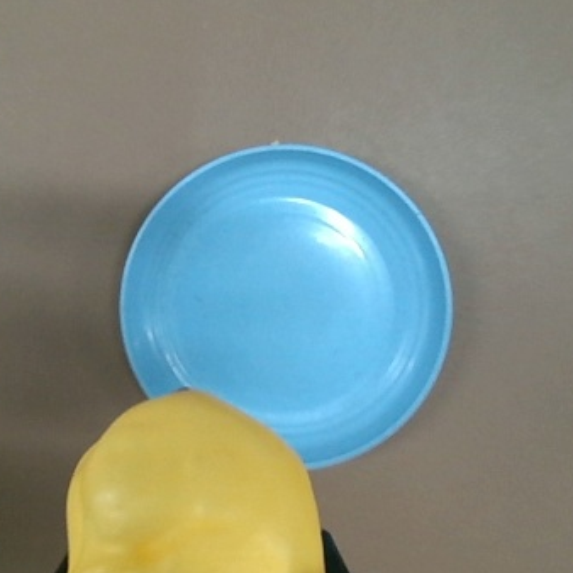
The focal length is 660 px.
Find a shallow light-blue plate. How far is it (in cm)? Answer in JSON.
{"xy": [285, 283], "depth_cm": 39.9}
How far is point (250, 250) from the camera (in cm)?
39.7
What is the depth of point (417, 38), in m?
0.38
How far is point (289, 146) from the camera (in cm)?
37.1
